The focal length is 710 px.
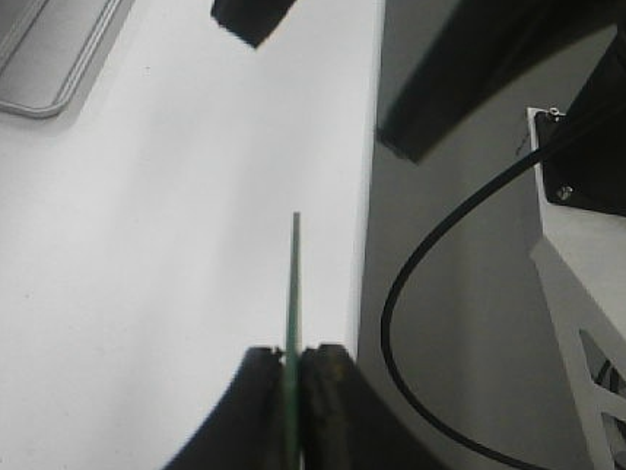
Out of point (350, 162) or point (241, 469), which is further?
point (350, 162)

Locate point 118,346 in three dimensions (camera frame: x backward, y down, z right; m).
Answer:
(-0.331, 0.052, -0.090)

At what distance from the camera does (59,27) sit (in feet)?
1.488

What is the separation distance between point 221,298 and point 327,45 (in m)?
0.227

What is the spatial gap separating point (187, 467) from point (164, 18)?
0.450m

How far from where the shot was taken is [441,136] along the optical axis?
0.630 feet

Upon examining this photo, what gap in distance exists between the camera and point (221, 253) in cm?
37.6

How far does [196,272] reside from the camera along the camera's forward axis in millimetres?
366

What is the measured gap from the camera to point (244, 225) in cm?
39.1

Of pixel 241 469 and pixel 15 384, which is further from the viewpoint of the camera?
pixel 15 384

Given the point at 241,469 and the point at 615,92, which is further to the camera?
the point at 615,92

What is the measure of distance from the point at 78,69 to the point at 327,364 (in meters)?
0.373

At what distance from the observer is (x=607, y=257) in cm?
43.5

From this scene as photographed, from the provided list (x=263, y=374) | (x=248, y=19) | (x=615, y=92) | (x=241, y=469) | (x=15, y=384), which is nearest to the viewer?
(x=241, y=469)

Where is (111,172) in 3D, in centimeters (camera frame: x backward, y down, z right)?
(-39.4, -3.4, -11.2)

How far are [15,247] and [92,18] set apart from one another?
18.7cm

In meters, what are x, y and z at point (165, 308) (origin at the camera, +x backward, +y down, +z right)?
(-0.349, 0.036, -0.072)

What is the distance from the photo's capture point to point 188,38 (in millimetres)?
479

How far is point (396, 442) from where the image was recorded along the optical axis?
8.6 centimetres

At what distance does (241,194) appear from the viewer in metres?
0.404

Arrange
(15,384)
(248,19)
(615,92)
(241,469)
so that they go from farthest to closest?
(615,92) → (15,384) → (248,19) → (241,469)

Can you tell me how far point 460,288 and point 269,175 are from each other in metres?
0.951

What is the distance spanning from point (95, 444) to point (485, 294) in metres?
1.092
